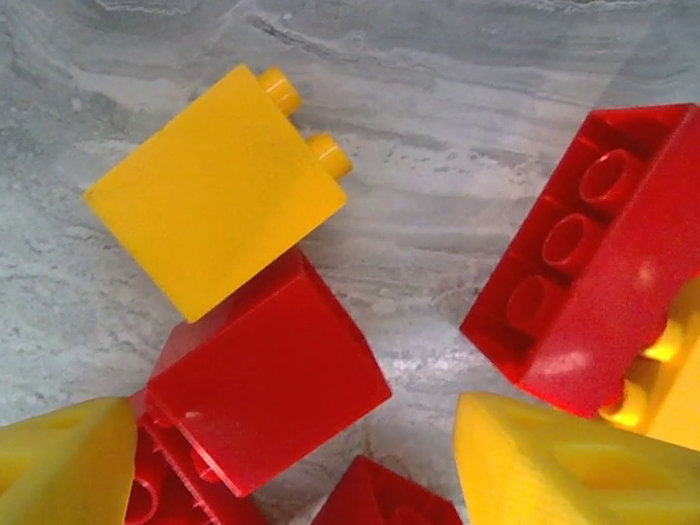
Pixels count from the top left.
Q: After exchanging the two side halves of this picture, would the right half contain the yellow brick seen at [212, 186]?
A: yes
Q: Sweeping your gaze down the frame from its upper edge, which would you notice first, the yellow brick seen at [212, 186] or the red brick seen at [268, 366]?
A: the yellow brick
